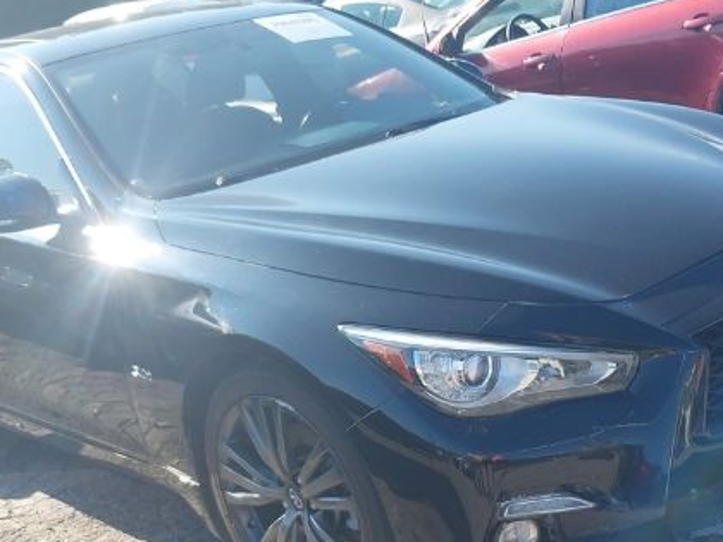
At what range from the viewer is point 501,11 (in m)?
8.34

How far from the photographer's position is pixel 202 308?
346 centimetres

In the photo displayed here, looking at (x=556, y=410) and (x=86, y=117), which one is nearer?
(x=556, y=410)

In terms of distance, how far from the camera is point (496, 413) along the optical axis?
9.51ft

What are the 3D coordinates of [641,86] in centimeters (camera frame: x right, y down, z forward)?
(156, -102, 713)

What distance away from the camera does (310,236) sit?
3.41 m

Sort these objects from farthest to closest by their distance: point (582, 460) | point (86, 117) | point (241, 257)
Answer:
1. point (86, 117)
2. point (241, 257)
3. point (582, 460)

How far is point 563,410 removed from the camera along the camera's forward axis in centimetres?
288

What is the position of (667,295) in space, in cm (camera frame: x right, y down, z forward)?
(73, 6, 302)

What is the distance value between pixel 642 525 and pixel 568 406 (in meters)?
0.32

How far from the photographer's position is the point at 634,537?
2.88 m

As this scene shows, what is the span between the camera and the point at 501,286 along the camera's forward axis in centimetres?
304

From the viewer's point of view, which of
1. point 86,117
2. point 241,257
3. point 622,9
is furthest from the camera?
point 622,9

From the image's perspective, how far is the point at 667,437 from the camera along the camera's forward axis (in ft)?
9.35

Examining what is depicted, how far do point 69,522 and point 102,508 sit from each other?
0.43 feet

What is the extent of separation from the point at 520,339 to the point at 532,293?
151 mm

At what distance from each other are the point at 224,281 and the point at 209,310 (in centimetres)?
9

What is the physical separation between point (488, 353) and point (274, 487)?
86 centimetres

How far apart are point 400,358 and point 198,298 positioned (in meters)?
0.74

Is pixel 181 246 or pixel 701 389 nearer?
pixel 701 389

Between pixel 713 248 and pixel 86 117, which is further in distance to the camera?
pixel 86 117

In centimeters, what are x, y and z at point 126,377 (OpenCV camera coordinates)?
(-71, 32, 382)

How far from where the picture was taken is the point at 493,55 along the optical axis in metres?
7.98
